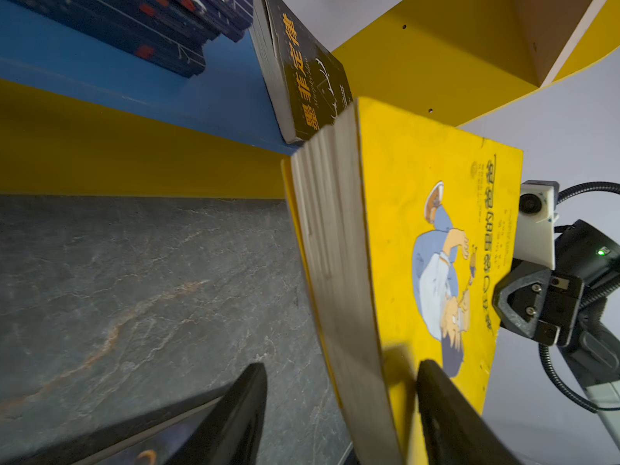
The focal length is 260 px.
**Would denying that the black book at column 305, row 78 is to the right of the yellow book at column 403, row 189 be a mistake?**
No.

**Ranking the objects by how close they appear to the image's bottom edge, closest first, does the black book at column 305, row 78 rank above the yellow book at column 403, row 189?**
No.

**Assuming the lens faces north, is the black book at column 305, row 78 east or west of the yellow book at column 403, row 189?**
West.

